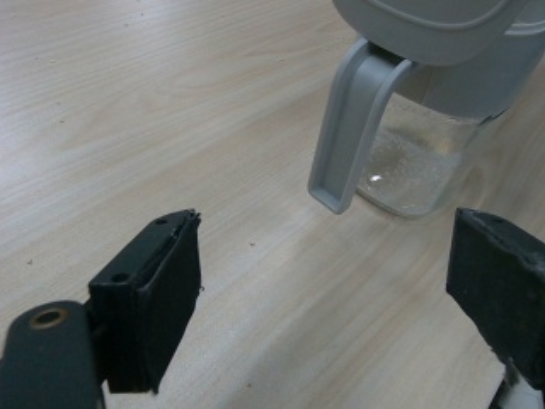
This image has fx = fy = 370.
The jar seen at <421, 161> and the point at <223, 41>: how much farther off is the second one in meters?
About 0.144 m
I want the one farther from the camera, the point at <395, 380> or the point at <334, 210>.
The point at <334, 210>
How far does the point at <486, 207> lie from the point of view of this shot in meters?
About 0.206 m
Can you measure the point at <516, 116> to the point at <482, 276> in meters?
About 0.248 m
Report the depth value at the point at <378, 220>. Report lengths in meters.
About 0.196 m
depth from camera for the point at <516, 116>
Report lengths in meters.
About 0.270 m
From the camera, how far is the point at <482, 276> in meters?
About 0.082 m
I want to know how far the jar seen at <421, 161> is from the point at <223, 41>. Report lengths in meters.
About 0.216 m
